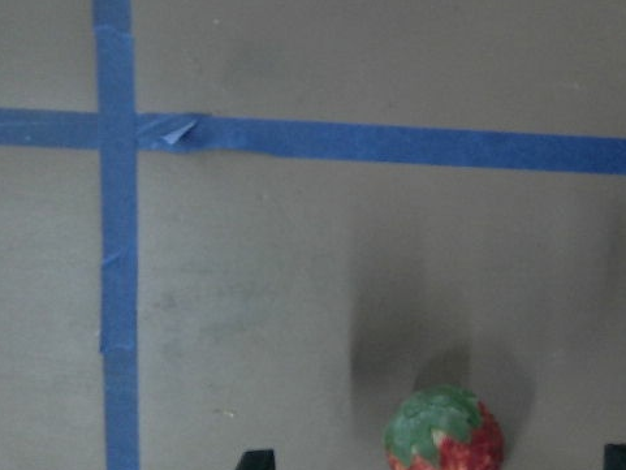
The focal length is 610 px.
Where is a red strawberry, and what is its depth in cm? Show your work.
Location: (443, 439)
Endpoints: (390, 462), (501, 434)
Size in the image = √((501 - 390)² + (462 - 434)²) = 114 px
True size ≈ 3.1 cm
Distance = focal length · true size / size in the image = 610 · 3.1 / 114 = 16.6 cm
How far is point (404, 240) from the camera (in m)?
0.169
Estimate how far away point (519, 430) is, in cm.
18.1
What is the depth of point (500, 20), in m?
0.158
